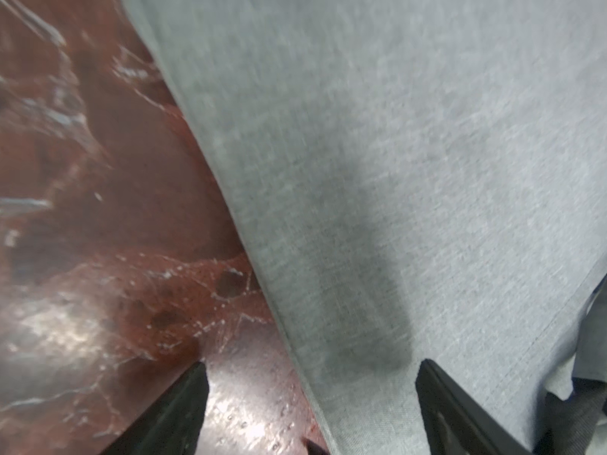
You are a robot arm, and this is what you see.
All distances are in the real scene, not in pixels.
Please estimate how far the spot at column 61, row 377 lies from the spot at column 69, row 374.
0.1 inches
The spot at column 61, row 377: more than 2 inches from the lens or not? Yes or no?
yes
Depth comparison between the spot at column 575, row 224 and the spot at column 11, row 327: which is farther?
the spot at column 575, row 224
What distance separates the spot at column 94, row 270 from the camera?
3.6 inches
